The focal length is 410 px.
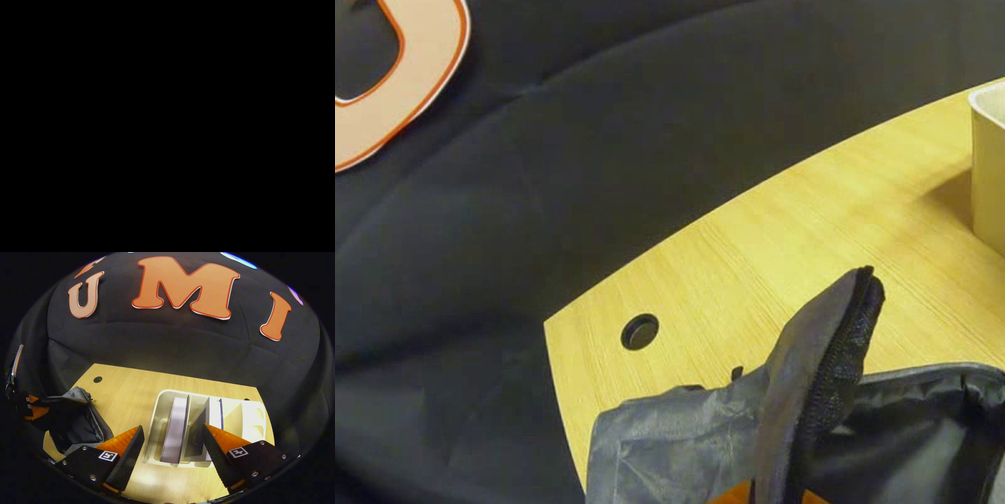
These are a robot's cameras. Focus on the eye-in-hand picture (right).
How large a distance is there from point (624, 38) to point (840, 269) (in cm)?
40.3

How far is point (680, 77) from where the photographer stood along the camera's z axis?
0.470 m

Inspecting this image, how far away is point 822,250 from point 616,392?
324mm

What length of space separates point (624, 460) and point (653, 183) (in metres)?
0.404

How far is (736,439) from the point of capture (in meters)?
0.314

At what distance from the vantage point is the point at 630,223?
59.9 centimetres

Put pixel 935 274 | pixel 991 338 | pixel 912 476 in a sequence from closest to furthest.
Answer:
pixel 912 476 → pixel 991 338 → pixel 935 274

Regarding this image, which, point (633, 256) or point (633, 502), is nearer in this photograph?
point (633, 502)

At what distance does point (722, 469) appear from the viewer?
296 mm

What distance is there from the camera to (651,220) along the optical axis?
2.005 feet

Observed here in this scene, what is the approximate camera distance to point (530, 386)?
0.708m

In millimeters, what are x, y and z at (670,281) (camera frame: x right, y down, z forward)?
(0, 46, 559)

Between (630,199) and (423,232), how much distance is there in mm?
295

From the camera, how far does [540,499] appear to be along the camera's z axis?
25.11 inches

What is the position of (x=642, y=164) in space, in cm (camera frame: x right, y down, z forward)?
(-4.1, -13.6, 54.1)

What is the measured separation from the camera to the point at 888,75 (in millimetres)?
567

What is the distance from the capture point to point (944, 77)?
0.601 metres

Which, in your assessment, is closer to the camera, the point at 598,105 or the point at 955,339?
the point at 955,339

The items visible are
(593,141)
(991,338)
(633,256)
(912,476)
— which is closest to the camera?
(912,476)

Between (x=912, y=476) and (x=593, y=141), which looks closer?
(x=912, y=476)

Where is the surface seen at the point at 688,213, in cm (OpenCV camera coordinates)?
(2.8, -6.8, 62.9)

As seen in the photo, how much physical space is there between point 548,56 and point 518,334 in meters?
0.481

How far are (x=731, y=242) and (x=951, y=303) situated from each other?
30.8 centimetres
